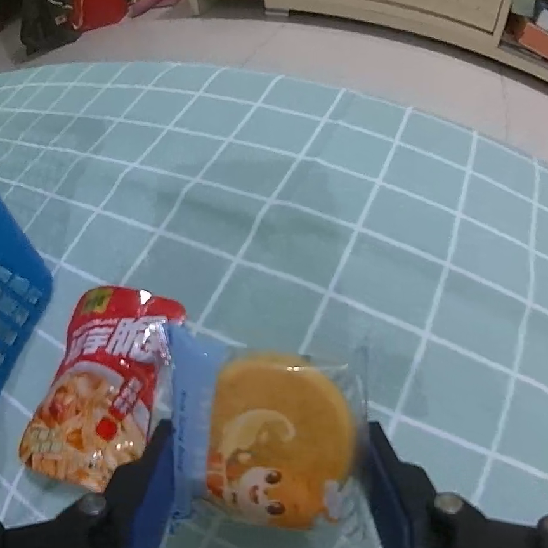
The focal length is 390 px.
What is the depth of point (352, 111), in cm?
21.2
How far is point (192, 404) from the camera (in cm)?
10.3
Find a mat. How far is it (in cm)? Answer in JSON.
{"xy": [458, 279], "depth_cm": 16.6}
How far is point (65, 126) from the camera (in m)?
0.235
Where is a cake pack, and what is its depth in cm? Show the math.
Position in the image: (267, 437)
Edges: (173, 421), (362, 438)
Apparent span = sqrt((362 - 173)^2 + (438 - 421)^2) = 190 px
Physical span: about 5.1 cm
Depth = focal length * physical span / apparent span = 390 * 5.1 / 190 = 10.5 cm
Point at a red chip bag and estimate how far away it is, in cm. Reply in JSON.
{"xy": [103, 393], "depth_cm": 14.5}
